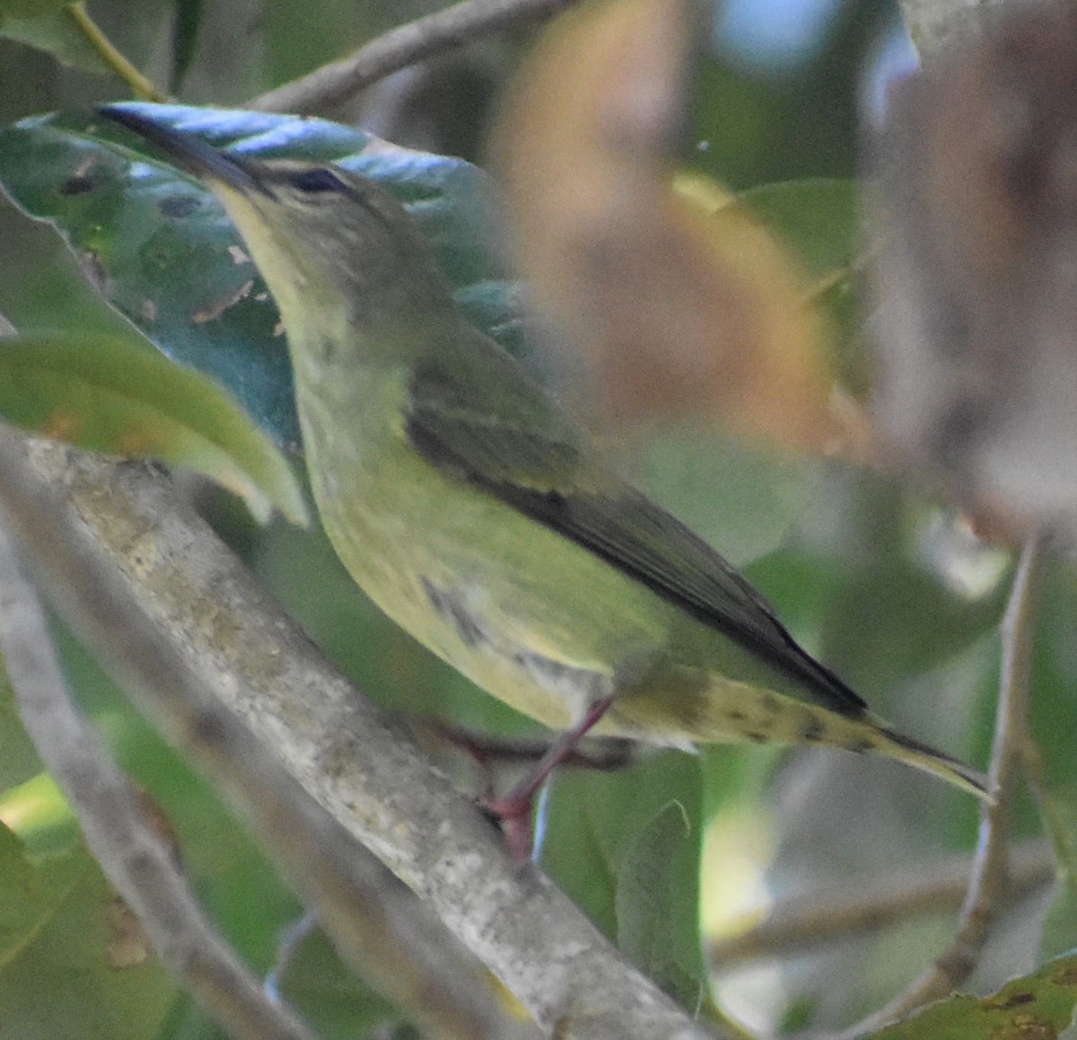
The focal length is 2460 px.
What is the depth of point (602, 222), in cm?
24.4
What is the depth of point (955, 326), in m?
0.208
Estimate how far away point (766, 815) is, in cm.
35.9
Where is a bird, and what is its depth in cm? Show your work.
Position in the image: (508, 499)
Edge pixels: (114, 104), (986, 797)
Size in the image = sqrt((986 - 114)^2 + (797 - 104)^2) = 1114 px
Real size ≈ 12.8 cm
Distance = focal length * real size / size in the image = 2460 * 12.8 / 1114 = 28.3 cm
